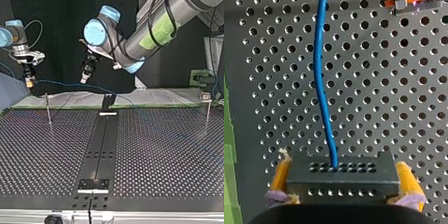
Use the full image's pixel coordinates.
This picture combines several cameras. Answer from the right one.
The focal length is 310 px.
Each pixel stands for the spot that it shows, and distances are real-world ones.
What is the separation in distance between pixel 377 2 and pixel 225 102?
20.9 cm

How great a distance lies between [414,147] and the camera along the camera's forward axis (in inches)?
14.23

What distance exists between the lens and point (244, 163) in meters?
0.401

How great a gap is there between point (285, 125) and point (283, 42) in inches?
3.82

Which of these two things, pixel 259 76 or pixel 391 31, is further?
pixel 259 76

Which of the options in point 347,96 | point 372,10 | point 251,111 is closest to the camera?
point 372,10

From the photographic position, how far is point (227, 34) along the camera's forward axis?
0.350 m

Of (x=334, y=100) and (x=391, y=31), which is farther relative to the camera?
(x=334, y=100)

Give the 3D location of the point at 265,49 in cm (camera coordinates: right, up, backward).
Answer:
(-7.8, 6.9, -35.0)

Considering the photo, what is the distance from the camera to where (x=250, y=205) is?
0.421 metres

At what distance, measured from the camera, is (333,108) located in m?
0.360

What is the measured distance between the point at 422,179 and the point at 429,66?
138mm

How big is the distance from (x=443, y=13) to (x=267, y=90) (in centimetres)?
20.6

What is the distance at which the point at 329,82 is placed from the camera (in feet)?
1.165

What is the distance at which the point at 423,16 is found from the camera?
1.036ft

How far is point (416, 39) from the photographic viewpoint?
0.324 m

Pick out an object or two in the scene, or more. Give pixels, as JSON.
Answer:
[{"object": "blue cable", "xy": [321, 80]}, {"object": "black connector", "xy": [338, 175]}]

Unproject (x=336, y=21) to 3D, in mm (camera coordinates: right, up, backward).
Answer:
(1, 94, -329)
